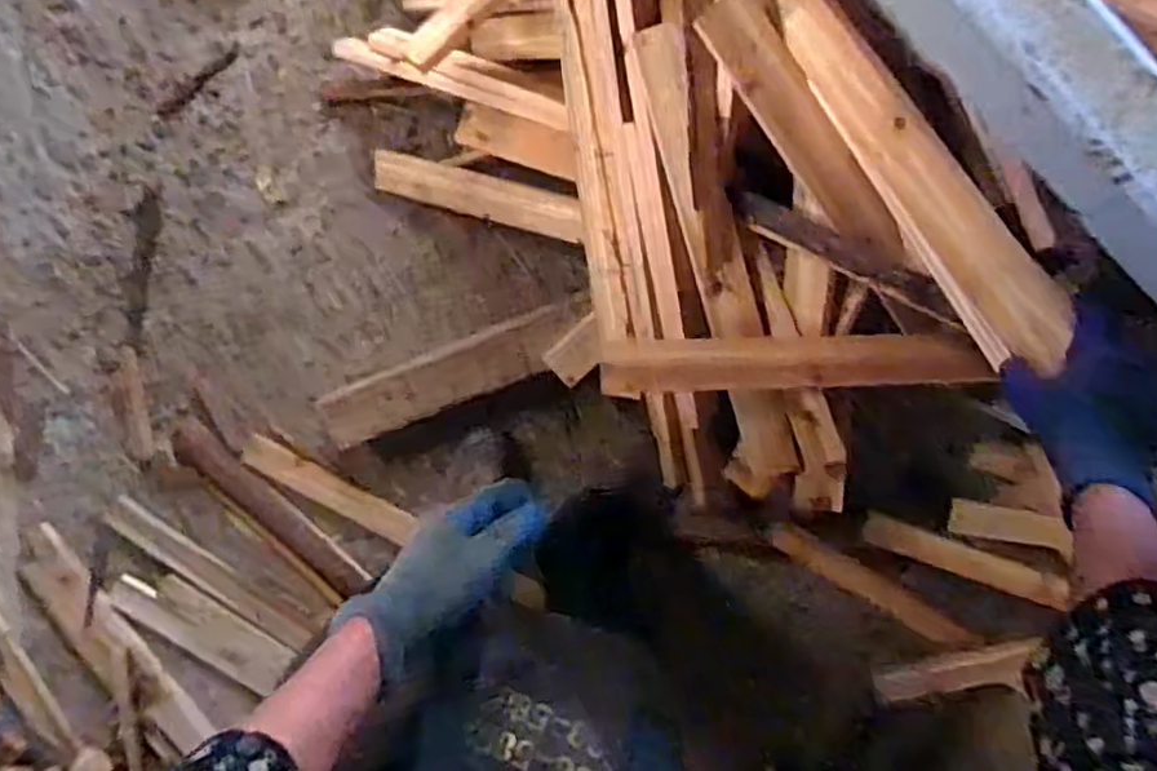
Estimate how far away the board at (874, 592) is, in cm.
106.0
